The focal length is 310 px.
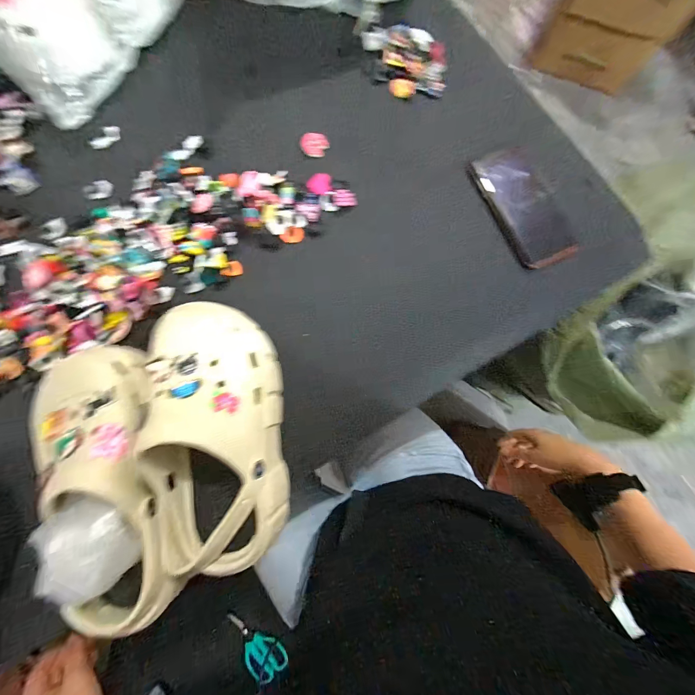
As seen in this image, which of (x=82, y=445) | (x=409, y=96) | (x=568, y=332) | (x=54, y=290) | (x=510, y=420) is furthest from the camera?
(x=510, y=420)

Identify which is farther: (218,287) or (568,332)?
(568,332)

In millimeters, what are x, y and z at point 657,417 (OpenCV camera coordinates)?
(457, 103, 452)

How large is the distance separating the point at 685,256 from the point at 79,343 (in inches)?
36.48

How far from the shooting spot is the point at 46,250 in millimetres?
409

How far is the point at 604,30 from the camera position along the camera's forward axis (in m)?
1.100

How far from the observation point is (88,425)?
0.929 feet

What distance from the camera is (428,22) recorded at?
46.0 centimetres

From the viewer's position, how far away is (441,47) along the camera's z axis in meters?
0.428

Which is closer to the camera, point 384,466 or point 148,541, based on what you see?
point 148,541

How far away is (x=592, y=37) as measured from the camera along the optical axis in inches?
44.51

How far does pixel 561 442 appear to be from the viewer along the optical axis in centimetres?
45.9

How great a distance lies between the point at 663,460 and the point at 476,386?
678 millimetres

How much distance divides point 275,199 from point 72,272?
27.4 cm

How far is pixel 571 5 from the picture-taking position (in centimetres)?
113.2

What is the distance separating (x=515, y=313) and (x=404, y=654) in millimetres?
544

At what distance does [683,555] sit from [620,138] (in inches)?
58.66

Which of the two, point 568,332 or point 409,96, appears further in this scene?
point 568,332

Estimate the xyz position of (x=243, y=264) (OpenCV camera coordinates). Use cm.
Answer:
(-13.9, -11.2, 41.2)

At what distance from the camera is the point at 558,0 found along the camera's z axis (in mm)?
1210

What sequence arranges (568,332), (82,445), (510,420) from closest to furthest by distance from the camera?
(82,445)
(568,332)
(510,420)

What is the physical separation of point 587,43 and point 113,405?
1.849 metres

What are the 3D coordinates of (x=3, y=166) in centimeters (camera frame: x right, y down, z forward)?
(-47.0, -24.7, 41.9)
